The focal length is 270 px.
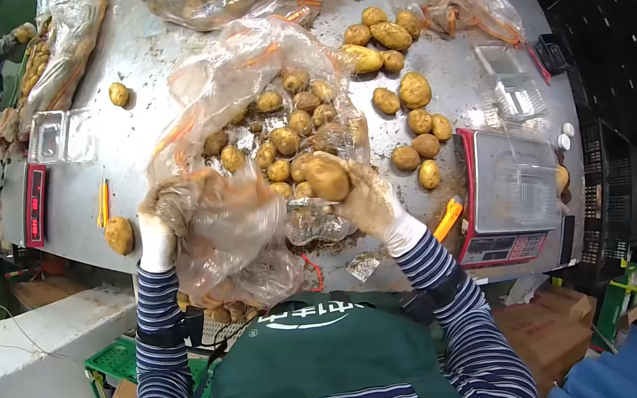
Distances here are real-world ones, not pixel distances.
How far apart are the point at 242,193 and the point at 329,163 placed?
15.9cm

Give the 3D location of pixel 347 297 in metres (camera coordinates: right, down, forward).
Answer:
(0.060, 0.196, 0.514)

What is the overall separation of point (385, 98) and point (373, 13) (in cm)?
24.4

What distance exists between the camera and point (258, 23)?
44.5 centimetres

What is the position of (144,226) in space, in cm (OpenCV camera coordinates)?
(-23.3, 3.8, 31.0)

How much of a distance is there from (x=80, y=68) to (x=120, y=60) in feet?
0.52

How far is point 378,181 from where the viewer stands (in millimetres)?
342

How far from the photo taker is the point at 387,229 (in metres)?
0.36

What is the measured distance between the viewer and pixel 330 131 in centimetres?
55.2

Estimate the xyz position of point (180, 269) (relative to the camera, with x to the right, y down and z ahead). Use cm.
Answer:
(-21.6, 11.4, 37.9)

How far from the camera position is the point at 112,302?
3.706ft

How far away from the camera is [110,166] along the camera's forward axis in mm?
602

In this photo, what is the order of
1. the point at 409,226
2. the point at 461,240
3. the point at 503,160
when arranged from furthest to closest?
the point at 461,240
the point at 503,160
the point at 409,226

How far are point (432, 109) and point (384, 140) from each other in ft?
0.54

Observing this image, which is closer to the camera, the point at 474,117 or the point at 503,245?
the point at 503,245

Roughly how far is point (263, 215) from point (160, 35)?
67.4 cm

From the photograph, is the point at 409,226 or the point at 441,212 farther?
the point at 441,212

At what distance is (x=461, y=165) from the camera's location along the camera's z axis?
615 millimetres

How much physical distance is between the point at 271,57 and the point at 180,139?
0.27 meters

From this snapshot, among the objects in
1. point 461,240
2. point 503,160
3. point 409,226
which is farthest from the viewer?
point 461,240

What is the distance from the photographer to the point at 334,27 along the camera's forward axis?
0.62 meters

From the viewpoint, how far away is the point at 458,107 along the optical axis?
0.62 metres

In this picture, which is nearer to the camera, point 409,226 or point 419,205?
point 409,226
